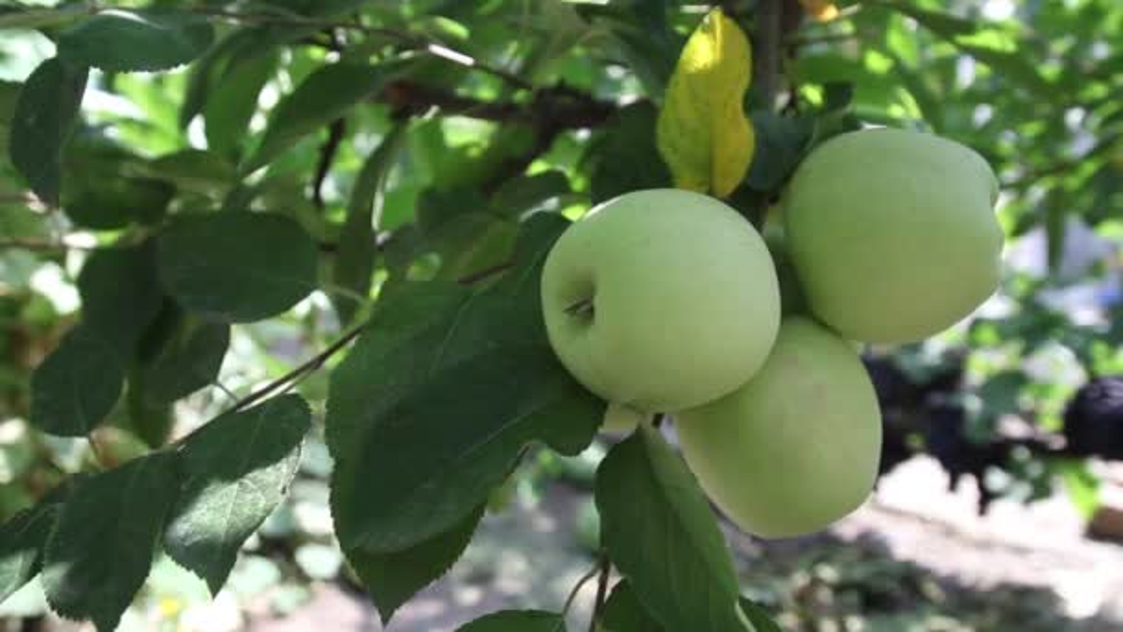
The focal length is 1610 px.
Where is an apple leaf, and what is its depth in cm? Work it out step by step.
Pixel: (446, 385)
Endpoints: (342, 544), (564, 222)
Apparent size = √((564 - 342)² + (544 - 222)²) = 391 px
Real size ≈ 11.4 cm
Distance = focal length × real size / apparent size = 1610 × 11.4 / 391 = 46.9 cm
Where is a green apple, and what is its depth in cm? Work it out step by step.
Pixel: (660, 300)
Endpoints: (542, 294), (778, 305)
Apparent size = √((778 - 542)² + (305 - 294)²) = 236 px
Real size ≈ 6.6 cm
Distance = focal length × real size / apparent size = 1610 × 6.6 / 236 = 45.0 cm
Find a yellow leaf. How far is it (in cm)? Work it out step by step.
Pixel: (708, 109)
Endpoints: (702, 191), (717, 10)
Apparent size = √((717 - 702)² + (191 - 10)²) = 182 px
Real size ≈ 5.6 cm
Distance = focal length × real size / apparent size = 1610 × 5.6 / 182 = 49.5 cm
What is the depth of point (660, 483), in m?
0.48
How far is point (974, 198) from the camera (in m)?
0.50
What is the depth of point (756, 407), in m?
0.49
